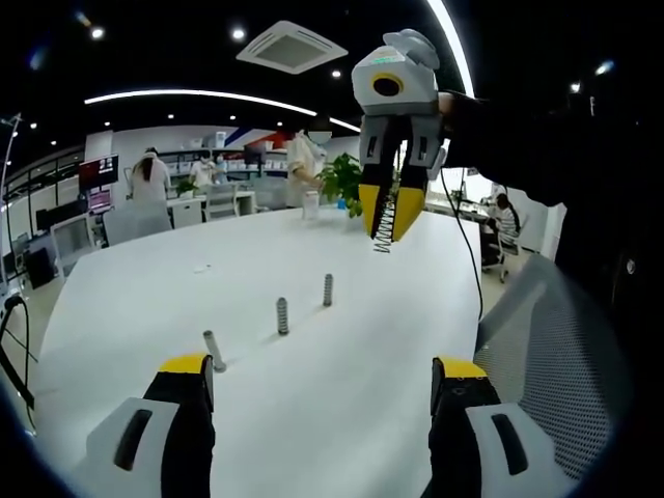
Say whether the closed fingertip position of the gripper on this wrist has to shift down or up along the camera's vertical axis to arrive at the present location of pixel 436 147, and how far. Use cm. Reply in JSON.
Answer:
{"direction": "up", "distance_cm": 15.6}

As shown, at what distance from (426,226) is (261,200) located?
2622mm

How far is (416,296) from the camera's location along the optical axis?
16.37 inches

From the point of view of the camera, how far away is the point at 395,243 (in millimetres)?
784

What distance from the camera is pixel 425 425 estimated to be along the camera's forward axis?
0.520 feet

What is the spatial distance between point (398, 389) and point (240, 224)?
3.194 ft

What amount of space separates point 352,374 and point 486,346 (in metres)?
0.23

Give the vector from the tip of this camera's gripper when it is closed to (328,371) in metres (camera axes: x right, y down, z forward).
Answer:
(0.000, 0.077, 0.123)

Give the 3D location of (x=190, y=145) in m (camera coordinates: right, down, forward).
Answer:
(-3.224, -2.690, 3.993)

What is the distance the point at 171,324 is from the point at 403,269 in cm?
53.4

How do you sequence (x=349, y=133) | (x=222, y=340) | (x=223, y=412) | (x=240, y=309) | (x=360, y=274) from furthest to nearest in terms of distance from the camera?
(x=349, y=133) > (x=360, y=274) > (x=240, y=309) > (x=222, y=340) > (x=223, y=412)

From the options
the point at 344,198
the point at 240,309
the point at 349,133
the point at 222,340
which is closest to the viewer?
the point at 222,340

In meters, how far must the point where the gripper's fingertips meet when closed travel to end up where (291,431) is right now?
0.12

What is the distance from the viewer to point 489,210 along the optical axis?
2683 millimetres

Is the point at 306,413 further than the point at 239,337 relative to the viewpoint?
No

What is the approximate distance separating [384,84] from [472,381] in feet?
0.69

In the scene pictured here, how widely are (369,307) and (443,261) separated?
15.05 inches

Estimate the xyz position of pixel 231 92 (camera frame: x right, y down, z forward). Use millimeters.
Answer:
(-1596, -2820, 2685)

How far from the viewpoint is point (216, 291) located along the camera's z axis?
0.40 metres

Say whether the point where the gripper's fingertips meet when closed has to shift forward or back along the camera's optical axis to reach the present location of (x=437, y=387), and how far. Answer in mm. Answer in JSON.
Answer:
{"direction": "back", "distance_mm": 36}

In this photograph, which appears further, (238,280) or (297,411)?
(238,280)

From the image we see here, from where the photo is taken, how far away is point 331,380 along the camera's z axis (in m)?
0.23

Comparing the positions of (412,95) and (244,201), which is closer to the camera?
(412,95)

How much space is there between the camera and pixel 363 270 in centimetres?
53.5

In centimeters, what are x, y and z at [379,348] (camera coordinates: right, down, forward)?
(7.4, 12.4, 28.0)

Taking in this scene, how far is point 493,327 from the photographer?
0.28m

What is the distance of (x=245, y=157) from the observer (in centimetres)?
371.3
